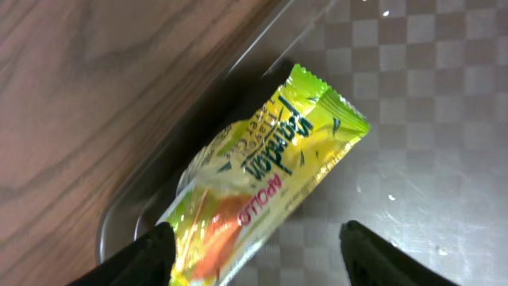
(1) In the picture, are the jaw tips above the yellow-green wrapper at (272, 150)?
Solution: no
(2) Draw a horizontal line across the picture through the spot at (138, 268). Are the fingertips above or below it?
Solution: above
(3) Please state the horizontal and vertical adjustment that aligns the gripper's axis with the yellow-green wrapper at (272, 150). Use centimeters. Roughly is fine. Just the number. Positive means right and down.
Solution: 1, -2
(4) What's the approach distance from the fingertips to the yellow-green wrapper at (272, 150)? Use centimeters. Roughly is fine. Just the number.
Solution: 3
